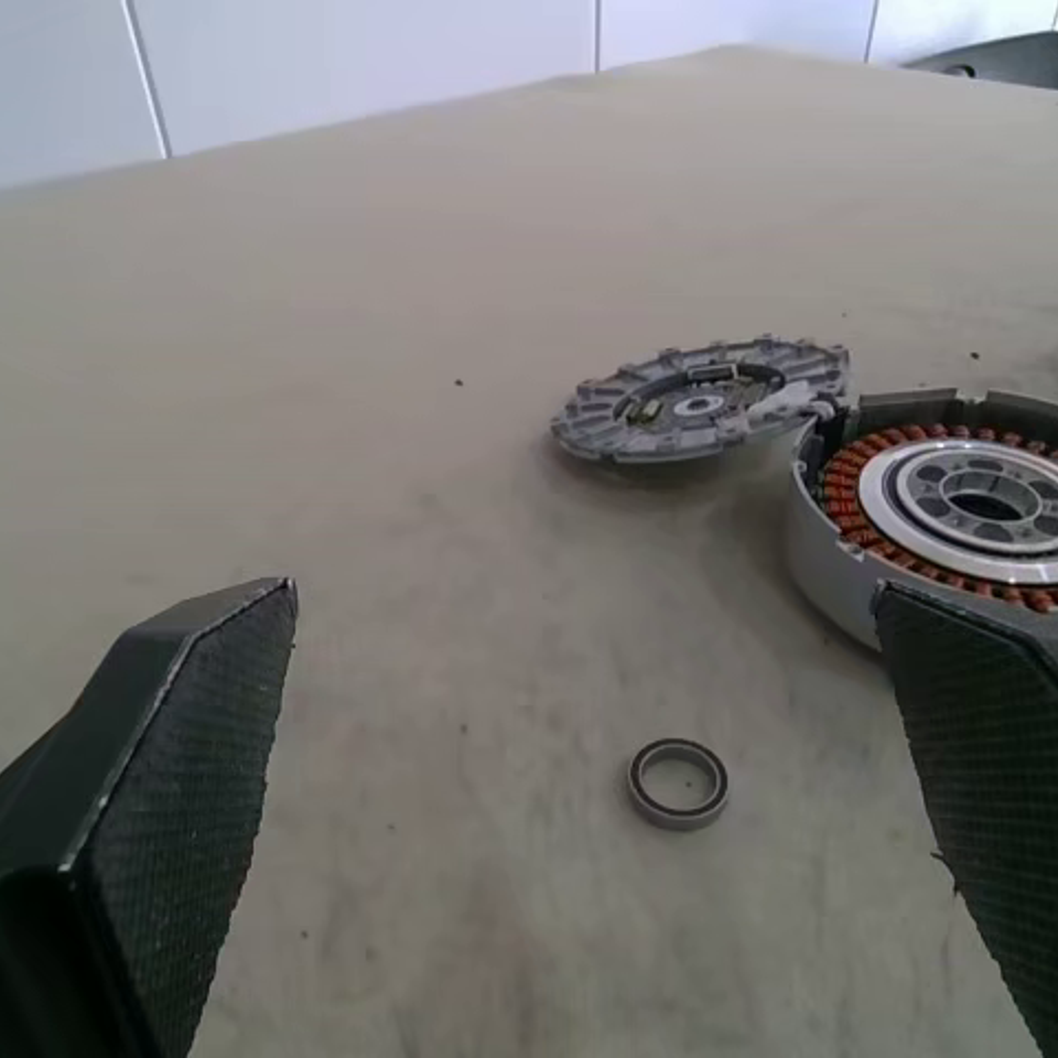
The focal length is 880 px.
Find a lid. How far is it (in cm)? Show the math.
Position in the image: (691, 402)
Edge pixels: (555, 421), (847, 380)
Span in the image = sqrt((847 - 555)^2 + (421 - 380)^2) = 295 px
True span ≈ 8.4 cm
Depth = focal length * true span / span in the image = 880 * 8.4 / 295 = 25.1 cm
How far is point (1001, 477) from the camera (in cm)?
20.4
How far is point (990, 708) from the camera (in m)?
0.078
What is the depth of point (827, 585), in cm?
19.6
